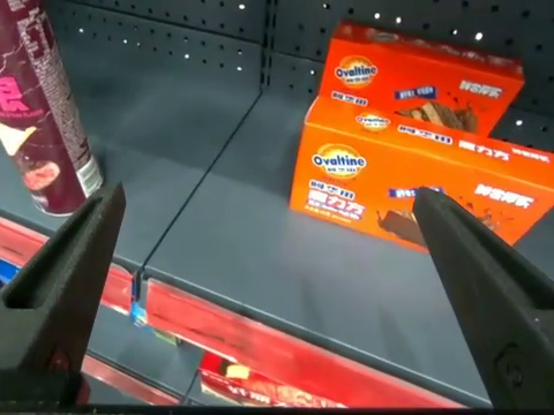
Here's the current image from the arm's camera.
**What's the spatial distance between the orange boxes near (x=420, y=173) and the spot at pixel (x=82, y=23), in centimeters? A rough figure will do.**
The distance is about 47cm.

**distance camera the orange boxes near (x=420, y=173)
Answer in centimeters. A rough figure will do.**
28cm.

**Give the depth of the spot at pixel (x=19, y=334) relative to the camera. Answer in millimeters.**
I'd say 67mm.

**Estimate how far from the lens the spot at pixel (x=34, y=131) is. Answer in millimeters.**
Around 254mm.

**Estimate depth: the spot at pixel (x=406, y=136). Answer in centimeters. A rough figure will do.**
It's roughly 28cm from the lens.

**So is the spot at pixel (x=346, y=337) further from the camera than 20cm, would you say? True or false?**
true

